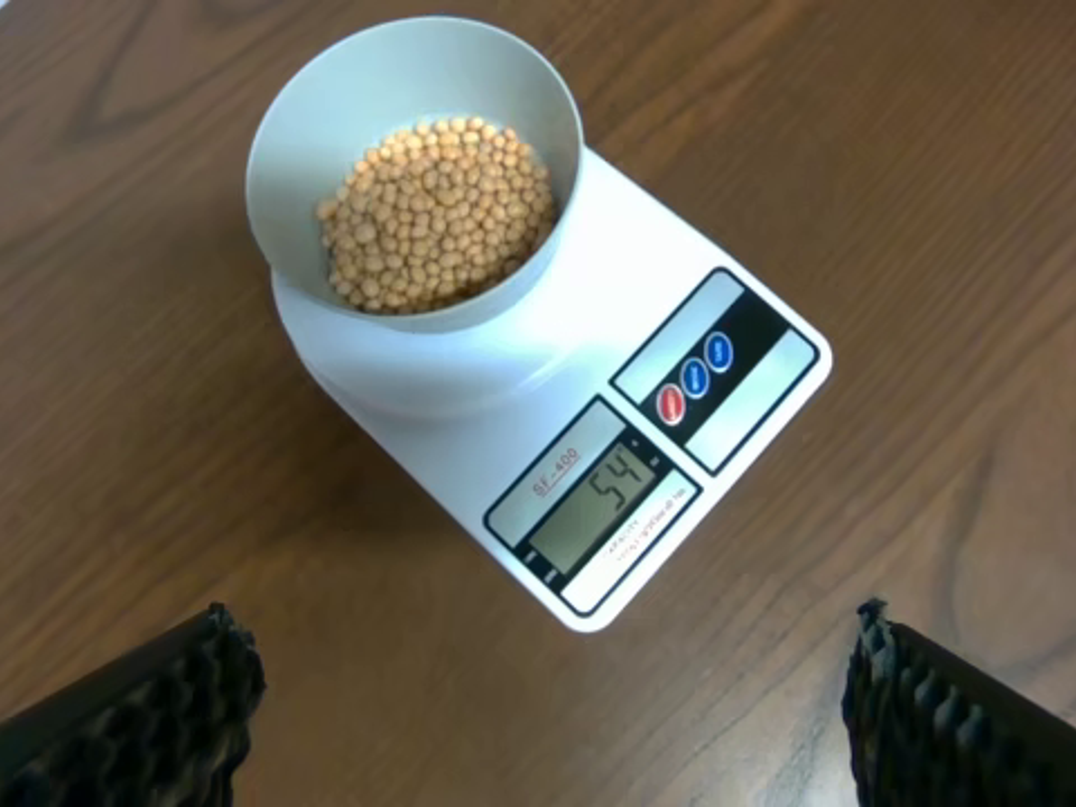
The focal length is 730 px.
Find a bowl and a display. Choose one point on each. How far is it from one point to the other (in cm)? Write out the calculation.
Bowl: pixel (424, 68), depth ~ 28.2 cm
Display: pixel (592, 507), depth ~ 28.0 cm
Offset across the image ~ 18.2 cm
Depth offset = 28.2 - 28.0 = 0.2 cm
Distance = sqrt(offset across the image**2 + depth offset**2) = sqrt(18.2**2 + 0.2**2) = 18.2 cm
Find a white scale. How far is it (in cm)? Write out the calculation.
Location: (579, 418)
Edges: (414, 478), (662, 206)
Size in the image = sqrt((662 - 414)**2 + (478 - 206)**2) = 368 px
True size ~ 15.1 cm
Depth = focal length * true size / size in the image = 730 * 15.1 / 368 = 30.0 cm
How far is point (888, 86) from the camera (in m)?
0.335
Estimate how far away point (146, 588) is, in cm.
30.7
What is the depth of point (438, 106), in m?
0.298
